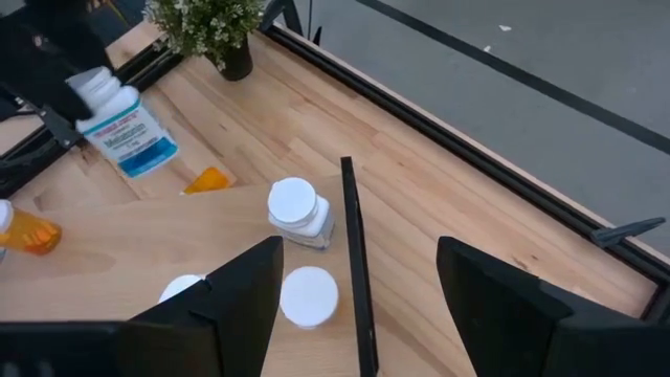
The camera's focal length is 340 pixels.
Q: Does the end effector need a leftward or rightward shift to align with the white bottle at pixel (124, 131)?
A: Left
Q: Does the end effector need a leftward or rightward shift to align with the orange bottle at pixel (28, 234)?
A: Left
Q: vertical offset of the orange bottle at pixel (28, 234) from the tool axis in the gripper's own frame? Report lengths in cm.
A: Down: 11.1 centimetres
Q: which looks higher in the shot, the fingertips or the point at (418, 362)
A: The fingertips
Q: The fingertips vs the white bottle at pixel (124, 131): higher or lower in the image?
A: Lower
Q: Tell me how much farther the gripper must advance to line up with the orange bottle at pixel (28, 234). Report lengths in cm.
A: 21.7 centimetres
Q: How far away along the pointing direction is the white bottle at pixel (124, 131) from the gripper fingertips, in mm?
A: 169 millimetres
